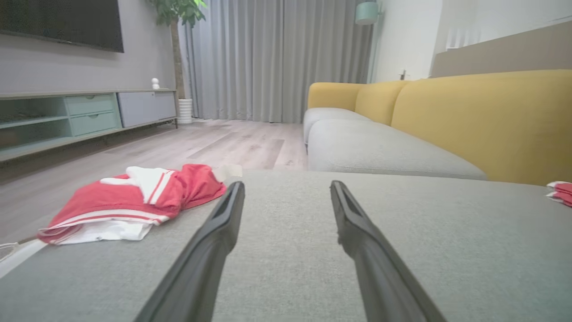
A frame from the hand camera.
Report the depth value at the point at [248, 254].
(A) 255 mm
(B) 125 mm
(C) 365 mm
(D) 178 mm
A
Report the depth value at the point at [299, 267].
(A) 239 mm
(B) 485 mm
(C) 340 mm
A
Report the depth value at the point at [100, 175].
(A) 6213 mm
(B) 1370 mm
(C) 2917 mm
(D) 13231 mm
B
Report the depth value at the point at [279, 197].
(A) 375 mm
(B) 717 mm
A
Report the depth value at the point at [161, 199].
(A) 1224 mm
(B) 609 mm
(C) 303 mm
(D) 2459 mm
C
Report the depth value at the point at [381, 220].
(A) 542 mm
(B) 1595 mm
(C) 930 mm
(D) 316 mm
D
